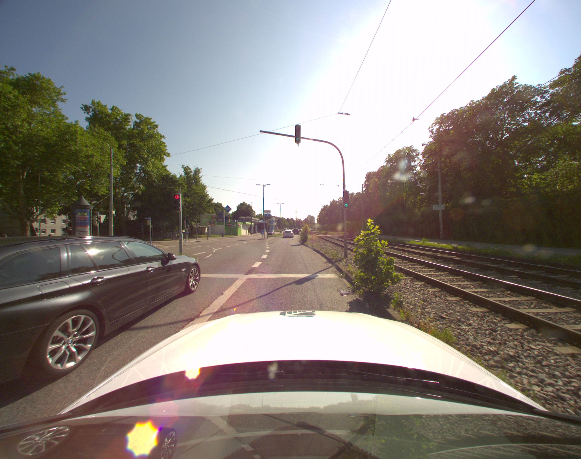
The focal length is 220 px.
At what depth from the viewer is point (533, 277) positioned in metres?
6.09

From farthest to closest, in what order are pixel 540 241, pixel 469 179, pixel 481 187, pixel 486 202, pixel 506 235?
pixel 481 187 > pixel 469 179 > pixel 486 202 > pixel 506 235 > pixel 540 241

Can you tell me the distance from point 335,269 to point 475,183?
16889 millimetres

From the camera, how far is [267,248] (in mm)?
17183

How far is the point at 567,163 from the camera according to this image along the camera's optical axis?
19.5m

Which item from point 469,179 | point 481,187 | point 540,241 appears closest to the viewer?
point 540,241

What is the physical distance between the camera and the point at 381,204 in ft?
125

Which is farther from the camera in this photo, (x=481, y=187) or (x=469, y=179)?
(x=481, y=187)

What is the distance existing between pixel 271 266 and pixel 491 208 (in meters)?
17.0

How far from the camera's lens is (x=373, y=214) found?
48.5 m

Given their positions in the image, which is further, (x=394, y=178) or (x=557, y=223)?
(x=394, y=178)

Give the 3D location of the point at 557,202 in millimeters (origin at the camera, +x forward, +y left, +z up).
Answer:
(11631, -14064, 1364)

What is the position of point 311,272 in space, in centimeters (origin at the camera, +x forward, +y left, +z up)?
(775, -59, -156)

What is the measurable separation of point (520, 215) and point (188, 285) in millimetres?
19047

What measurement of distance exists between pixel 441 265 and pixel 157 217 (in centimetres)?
5027

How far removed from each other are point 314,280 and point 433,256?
752 centimetres

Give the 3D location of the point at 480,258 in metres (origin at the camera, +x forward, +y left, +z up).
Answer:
(9.67, -8.27, -1.34)

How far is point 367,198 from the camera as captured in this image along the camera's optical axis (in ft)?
179

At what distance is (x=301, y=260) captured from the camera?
1072cm

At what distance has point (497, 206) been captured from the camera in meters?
15.3

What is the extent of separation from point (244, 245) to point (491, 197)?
2204cm

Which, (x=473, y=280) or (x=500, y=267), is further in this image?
(x=500, y=267)

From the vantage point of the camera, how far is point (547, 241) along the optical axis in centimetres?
1232
